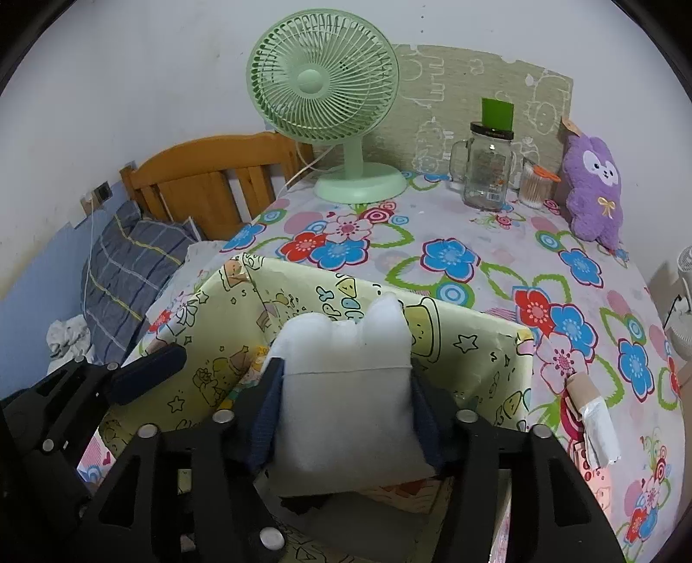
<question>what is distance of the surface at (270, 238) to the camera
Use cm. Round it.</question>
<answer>38 cm</answer>
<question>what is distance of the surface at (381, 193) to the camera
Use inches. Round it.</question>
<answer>17 in</answer>
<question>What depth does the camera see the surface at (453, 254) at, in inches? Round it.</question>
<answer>12 in</answer>
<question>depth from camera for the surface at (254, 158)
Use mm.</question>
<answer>587 mm</answer>
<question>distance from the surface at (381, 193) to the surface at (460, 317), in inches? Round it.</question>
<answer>14 in</answer>
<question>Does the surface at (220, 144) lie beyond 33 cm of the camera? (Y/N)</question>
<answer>Y</answer>
